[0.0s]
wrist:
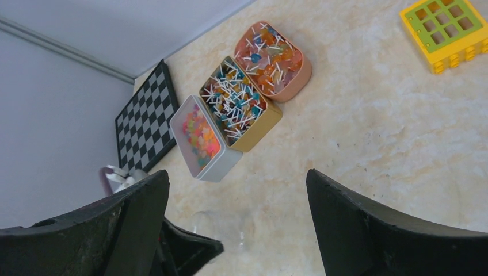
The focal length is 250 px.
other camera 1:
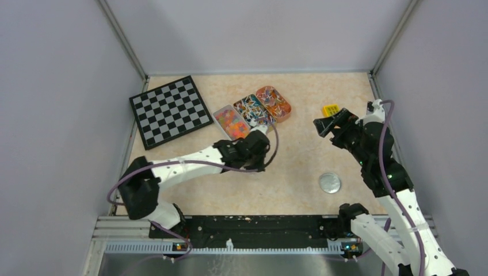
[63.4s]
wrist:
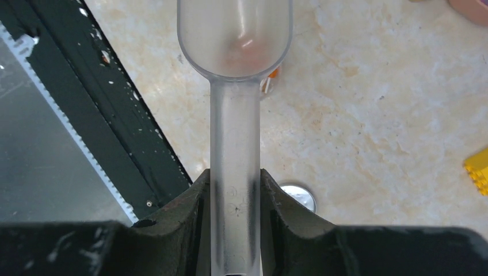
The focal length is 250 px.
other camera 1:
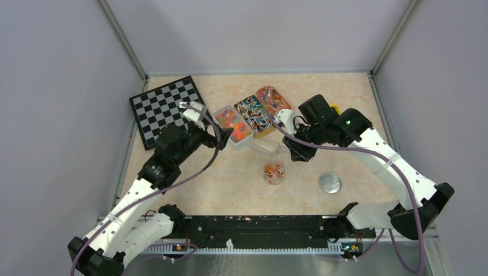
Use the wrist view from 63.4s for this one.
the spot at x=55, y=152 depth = 392 millimeters
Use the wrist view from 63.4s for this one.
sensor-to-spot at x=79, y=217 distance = 427 millimeters
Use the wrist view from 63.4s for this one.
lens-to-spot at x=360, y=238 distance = 32 millimeters
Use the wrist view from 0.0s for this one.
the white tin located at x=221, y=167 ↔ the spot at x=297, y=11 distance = 359 millimeters
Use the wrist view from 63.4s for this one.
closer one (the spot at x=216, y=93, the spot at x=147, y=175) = The spot at x=216, y=93
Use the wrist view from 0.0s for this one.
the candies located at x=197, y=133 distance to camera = 595 millimeters
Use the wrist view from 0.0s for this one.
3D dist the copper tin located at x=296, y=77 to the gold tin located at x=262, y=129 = 115 millimeters
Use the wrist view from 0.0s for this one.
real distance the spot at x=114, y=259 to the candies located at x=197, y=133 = 518 millimeters
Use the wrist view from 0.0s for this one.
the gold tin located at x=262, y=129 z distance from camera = 475 millimeters
